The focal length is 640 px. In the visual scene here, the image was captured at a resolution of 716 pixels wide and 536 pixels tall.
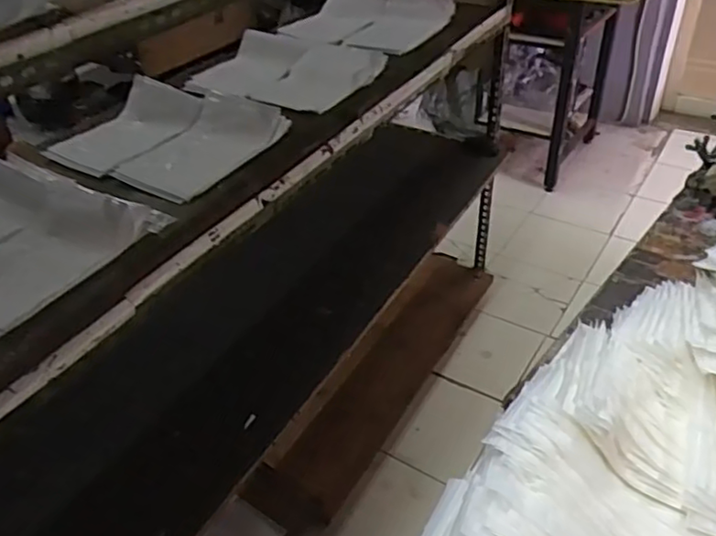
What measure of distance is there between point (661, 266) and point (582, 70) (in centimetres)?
204.3

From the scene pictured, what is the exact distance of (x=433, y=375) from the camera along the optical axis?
1794 mm

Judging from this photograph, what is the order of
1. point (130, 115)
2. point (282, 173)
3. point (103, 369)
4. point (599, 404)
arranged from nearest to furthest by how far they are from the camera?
point (599, 404), point (103, 369), point (282, 173), point (130, 115)

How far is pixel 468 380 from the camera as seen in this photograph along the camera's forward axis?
182.2 centimetres

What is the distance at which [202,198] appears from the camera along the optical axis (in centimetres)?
104.6

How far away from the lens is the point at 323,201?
4.008ft

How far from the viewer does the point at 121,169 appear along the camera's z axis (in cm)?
112.8

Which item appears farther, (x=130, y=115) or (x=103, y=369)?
(x=130, y=115)

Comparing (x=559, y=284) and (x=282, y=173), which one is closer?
(x=282, y=173)

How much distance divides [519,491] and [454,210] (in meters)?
1.186

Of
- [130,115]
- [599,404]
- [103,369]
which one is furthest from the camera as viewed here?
[130,115]

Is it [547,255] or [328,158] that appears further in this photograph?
[547,255]

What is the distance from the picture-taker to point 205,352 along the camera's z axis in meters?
1.116

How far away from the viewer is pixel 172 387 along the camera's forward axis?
3.614 feet

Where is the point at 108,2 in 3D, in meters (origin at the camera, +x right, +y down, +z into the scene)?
(-0.277, -0.295, 0.714)

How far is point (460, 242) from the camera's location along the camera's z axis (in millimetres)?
2354

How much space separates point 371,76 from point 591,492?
1.016m

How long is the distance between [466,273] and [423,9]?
83.7 cm

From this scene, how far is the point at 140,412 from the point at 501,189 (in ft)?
6.104

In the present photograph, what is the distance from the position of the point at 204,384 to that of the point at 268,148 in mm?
442

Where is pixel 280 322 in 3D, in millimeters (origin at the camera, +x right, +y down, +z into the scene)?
(-150, 106, 1250)

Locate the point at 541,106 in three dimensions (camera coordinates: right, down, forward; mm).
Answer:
(797, -702, 2790)

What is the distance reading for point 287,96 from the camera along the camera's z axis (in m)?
1.356
